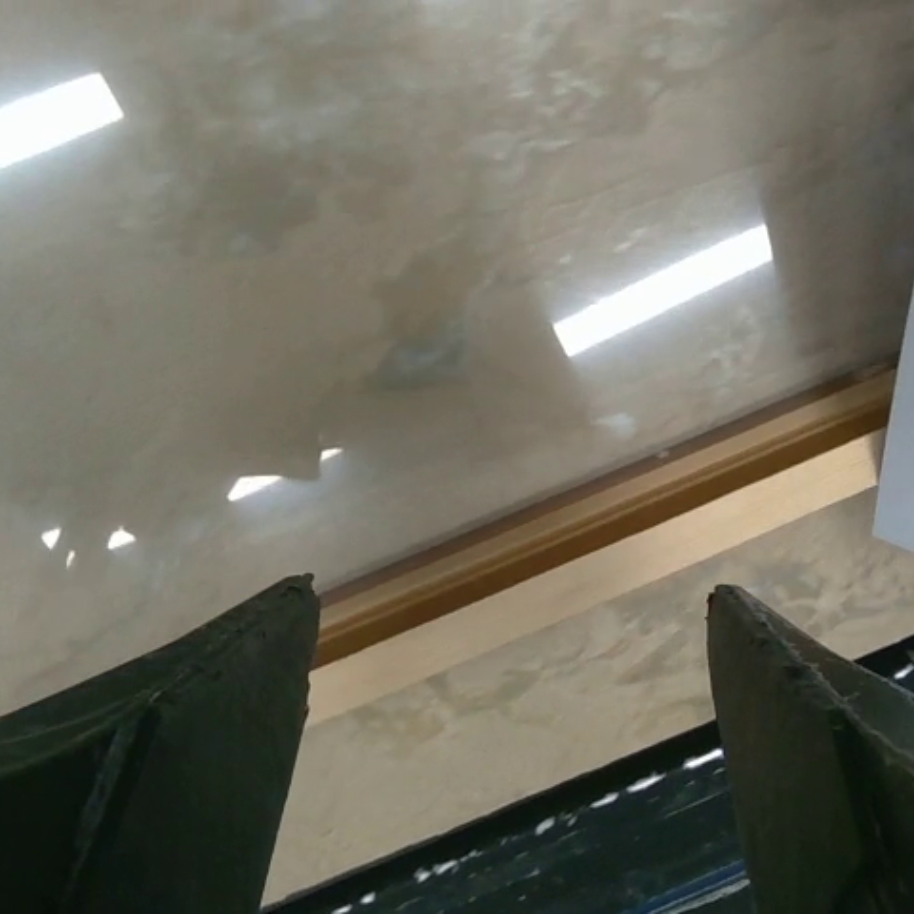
Gripper aimed at the wooden strip at (x=530, y=547), within 0.9 inches? (yes/no)
no

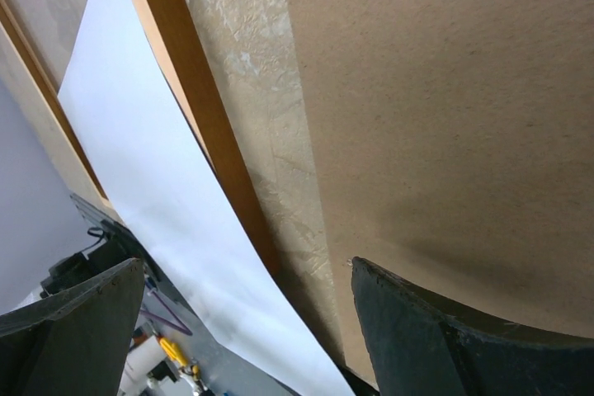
Gripper aimed at the wooden strip at (x=165, y=16), within 1 inch? (yes/no)
no

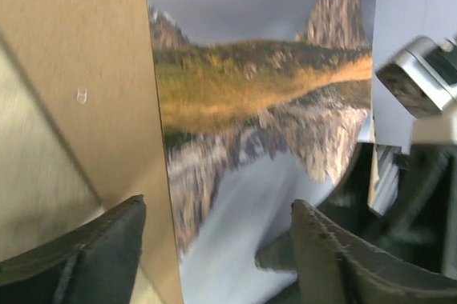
Gripper aimed at the wooden strip, within 1 inch? (yes/no)
no

